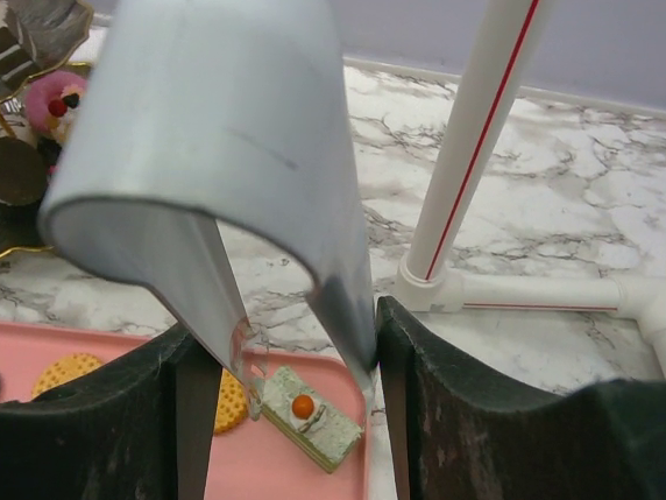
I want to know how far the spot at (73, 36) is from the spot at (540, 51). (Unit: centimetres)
46.4
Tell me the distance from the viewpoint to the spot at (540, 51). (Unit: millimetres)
509
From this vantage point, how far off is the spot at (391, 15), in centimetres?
51.6
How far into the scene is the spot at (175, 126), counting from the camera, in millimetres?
60
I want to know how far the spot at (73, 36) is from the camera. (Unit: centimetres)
31.2
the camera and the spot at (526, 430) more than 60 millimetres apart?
No.
